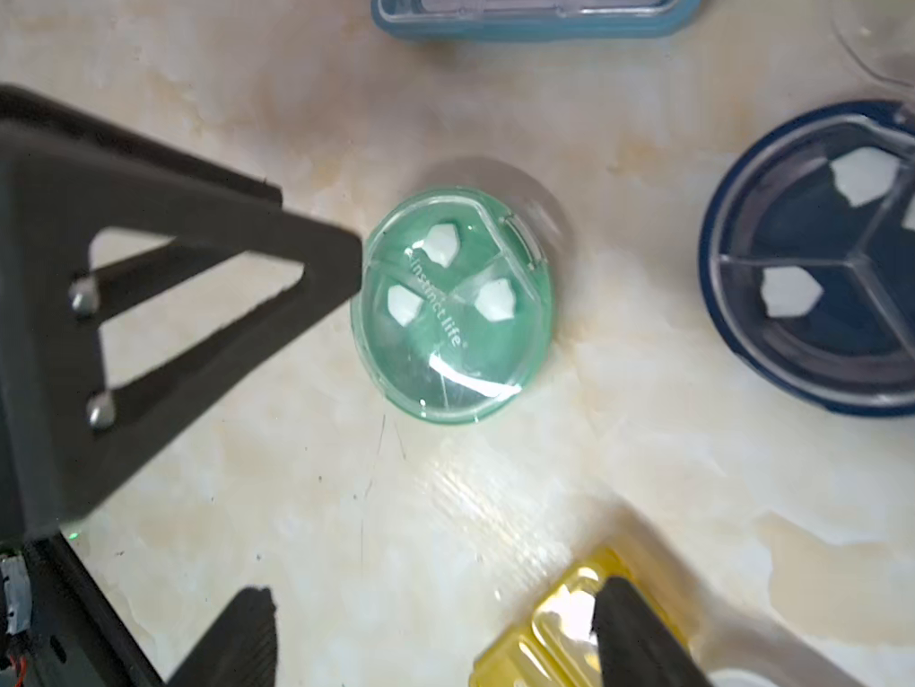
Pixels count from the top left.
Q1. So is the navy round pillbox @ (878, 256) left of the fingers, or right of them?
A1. right

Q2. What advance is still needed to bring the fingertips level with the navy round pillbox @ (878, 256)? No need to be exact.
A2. 8 cm

